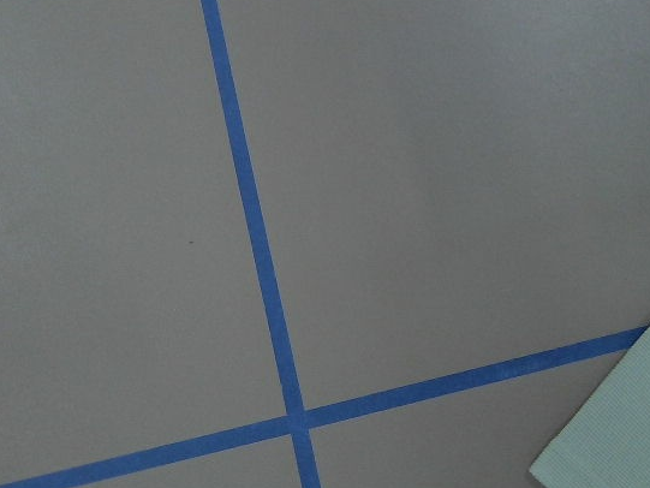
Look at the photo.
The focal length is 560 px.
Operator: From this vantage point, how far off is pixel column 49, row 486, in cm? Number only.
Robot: 30.7
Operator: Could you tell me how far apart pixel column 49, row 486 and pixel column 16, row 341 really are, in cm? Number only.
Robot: 8.1
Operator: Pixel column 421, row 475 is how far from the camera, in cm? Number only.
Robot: 30.4
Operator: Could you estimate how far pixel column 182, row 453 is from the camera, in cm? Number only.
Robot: 30.9
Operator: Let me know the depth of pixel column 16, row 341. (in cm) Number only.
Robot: 32.1
